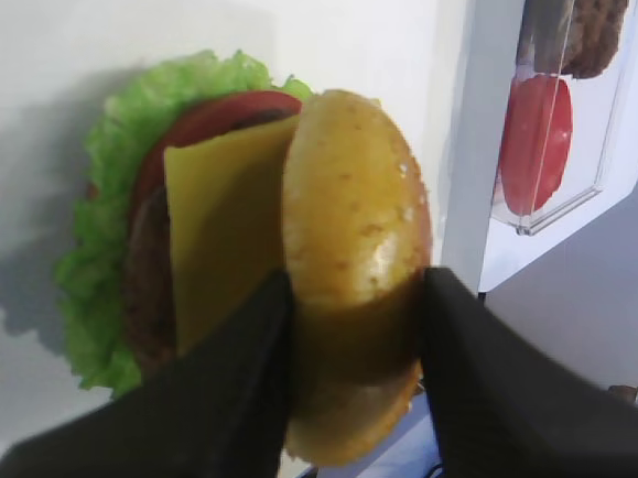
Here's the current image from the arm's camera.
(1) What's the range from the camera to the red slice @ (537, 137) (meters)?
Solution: 0.294
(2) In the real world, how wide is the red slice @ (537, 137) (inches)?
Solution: 1.5
